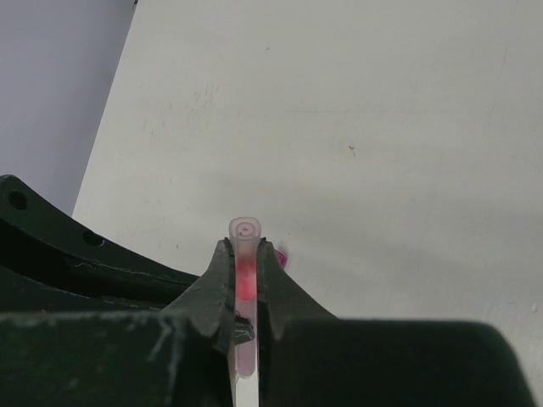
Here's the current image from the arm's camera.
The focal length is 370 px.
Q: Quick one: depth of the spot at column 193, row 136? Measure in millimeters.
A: 470
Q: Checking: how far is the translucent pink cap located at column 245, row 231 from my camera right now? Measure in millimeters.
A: 137
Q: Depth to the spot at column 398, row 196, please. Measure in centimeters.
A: 30.1
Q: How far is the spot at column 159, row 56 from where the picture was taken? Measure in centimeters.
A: 56.7
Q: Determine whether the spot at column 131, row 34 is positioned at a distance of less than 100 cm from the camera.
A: yep
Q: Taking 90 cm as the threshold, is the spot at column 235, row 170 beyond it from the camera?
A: nope
